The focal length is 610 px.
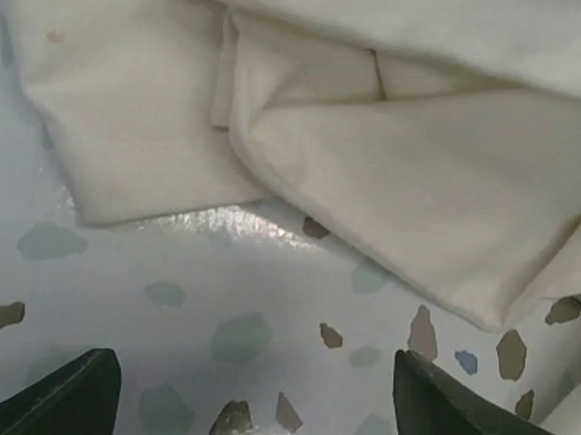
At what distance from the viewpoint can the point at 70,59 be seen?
0.156 m

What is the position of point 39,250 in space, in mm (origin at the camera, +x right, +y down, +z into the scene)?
(-67, 9, 160)

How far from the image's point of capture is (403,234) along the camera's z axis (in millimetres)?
198

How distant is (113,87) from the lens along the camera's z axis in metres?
0.163

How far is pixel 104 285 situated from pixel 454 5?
114 millimetres

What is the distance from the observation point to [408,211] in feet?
0.643

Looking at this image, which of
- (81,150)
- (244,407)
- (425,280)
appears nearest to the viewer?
(81,150)

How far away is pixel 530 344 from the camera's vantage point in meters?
0.225

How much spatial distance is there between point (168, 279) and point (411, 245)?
8.1cm

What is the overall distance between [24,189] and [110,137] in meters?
0.027

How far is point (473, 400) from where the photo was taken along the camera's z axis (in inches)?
4.25

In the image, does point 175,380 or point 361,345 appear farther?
point 361,345

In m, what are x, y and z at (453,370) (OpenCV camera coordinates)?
(0.058, 0.054, 0.210)

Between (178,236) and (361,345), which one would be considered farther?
(361,345)

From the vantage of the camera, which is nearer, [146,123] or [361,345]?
[146,123]

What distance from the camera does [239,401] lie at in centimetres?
17.9

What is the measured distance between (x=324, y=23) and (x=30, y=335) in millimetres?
110

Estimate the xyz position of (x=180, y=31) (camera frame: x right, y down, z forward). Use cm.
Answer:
(-3.0, -5.1, 16.9)

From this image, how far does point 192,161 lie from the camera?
0.566ft

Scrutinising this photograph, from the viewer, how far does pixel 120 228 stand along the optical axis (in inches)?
6.63

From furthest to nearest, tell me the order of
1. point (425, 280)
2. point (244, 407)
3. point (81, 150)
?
point (425, 280)
point (244, 407)
point (81, 150)

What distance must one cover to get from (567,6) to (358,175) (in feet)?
0.236

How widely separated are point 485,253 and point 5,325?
0.515 ft
